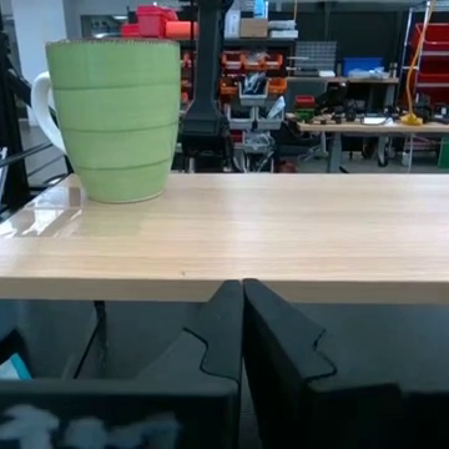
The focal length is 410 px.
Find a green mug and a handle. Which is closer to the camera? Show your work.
Green mug: pixel (114, 80), depth ~ 24.7 cm
Handle: pixel (44, 111), depth ~ 31.2 cm
Compare the depths: 24.7 < 31.2
Closer: green mug
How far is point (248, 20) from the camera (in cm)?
223.8
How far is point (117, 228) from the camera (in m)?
0.246
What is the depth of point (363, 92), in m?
3.474
